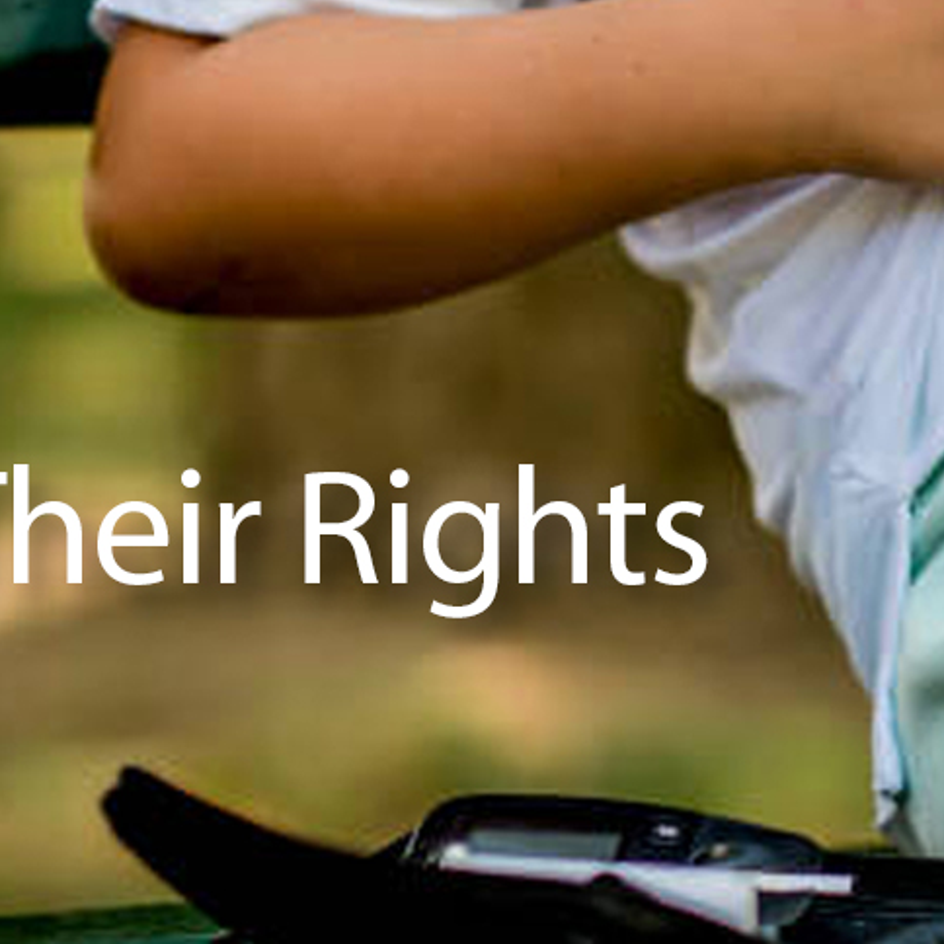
Operator: Looking at this photo, what's the depth of the meter screen at (543,841)? Answer in feet. Return JSON.
Robot: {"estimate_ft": 3.8}
Operator: Distance of the spot at (939,615) from the lens? Answer in feet. Return JSON.
Robot: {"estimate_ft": 3.9}
Operator: Find the distance between the spot at (387,121) and the camera. Answer in feet. Return JSON.
Robot: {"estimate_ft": 4.2}
Operator: Find the real distance, not the image one, between the spot at (461,86) and the meter screen at (543,841). Answer in feet. Return JSON.
Robot: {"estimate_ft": 0.8}
Operator: Estimate depth: the spot at (461,86). Answer in feet. Return JSON.
Robot: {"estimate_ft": 4.2}
Operator: Let me know the depth of the spot at (913,480). Answer in feet. Return JSON.
Robot: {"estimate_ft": 4.1}
